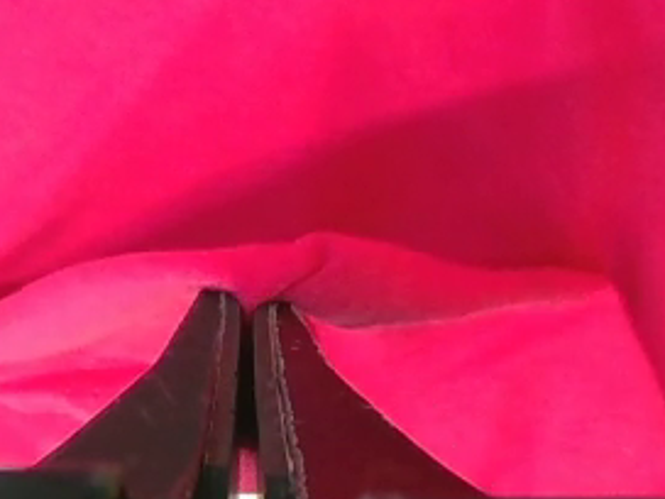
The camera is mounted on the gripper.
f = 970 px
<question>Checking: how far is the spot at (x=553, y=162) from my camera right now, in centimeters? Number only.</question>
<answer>21.9</answer>
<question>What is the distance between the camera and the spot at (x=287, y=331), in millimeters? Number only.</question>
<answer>118</answer>
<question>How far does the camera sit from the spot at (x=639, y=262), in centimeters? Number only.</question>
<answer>22.3</answer>
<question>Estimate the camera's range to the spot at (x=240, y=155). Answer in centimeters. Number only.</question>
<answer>24.6</answer>
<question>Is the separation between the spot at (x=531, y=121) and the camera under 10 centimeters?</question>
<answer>nope</answer>
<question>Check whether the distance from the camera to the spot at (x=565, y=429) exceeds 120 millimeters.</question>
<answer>yep</answer>
